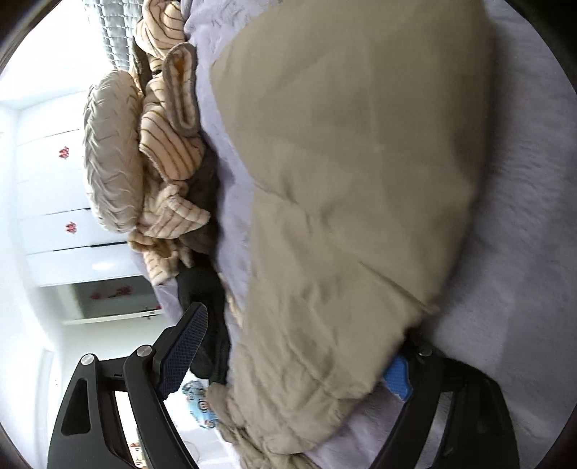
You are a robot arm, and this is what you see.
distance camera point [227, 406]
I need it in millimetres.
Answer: 390
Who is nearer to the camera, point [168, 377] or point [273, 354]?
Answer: point [168, 377]
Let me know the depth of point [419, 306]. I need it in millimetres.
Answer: 69
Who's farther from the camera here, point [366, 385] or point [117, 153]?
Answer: point [117, 153]
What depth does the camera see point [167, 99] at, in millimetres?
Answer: 208
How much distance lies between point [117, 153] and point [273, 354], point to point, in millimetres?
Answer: 335
